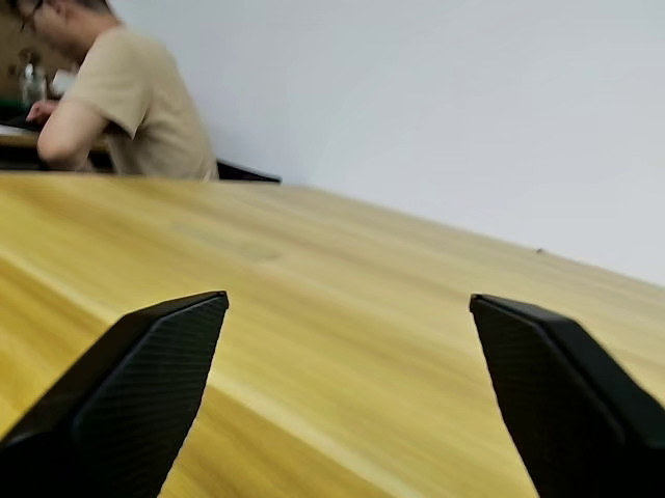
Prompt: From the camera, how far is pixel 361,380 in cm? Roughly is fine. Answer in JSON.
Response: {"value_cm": 19}

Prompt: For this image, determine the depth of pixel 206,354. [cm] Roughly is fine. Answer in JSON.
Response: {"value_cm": 9}

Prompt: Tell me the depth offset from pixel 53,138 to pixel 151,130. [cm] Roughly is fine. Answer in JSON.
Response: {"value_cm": 13}

